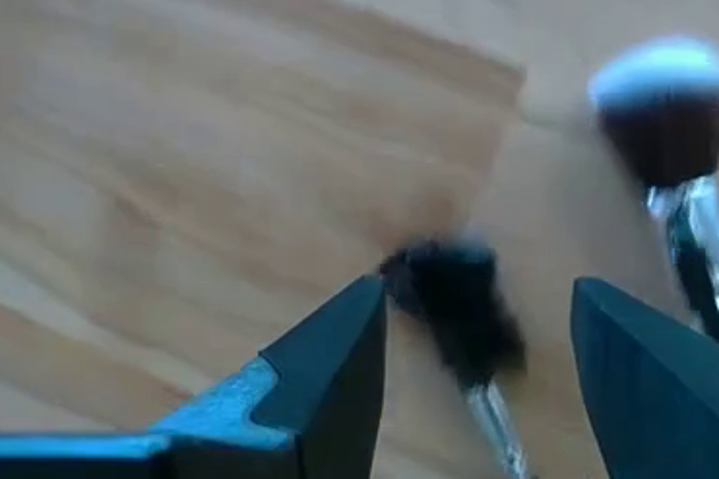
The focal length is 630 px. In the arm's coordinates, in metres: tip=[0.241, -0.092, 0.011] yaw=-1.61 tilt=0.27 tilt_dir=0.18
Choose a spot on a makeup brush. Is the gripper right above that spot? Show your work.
Makeup brush: pixel (437, 272)
Spot straight below the gripper: (487, 293)
Offset right in the picture ≈ -0.010 m
Offset up in the picture ≈ 0.004 m
Picture right, in the arm's axes = (cos(yaw), sin(yaw)) = (cos(-1.61), sin(-1.61)) = (-0.039, -0.999)
Picture up, in the arm's axes = (-sin(yaw), cos(yaw)) = (0.999, -0.039)
Move = offset right × picture right + offset up × picture up = -0.010 × (-0.039, -0.999) + 0.004 × (0.999, -0.039) = (0.004, 0.010) m
Goal = tip + move = (0.241, -0.092) + (0.004, 0.010) = (0.245, -0.082) m
Length of the move = √(0.004² + 0.010²) = 0.011 m
Lined up (within 0.02 m)? 0.011 < 0.02, so yes
